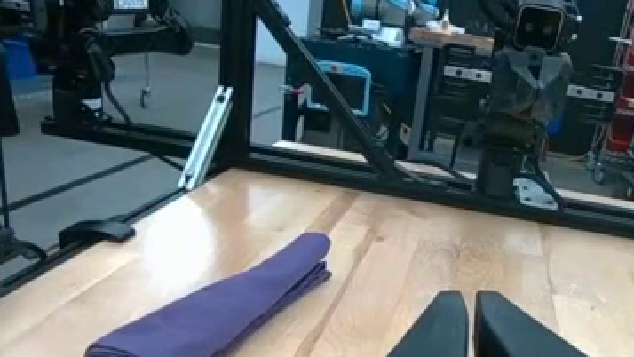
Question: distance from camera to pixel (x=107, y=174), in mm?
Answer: 2811mm

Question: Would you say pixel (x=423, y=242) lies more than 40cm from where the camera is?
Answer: yes

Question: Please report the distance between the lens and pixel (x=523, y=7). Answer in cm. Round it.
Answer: 55cm

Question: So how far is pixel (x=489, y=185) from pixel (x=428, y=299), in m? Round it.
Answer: 0.28m

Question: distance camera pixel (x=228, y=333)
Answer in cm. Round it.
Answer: 40cm

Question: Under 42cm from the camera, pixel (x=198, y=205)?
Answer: no

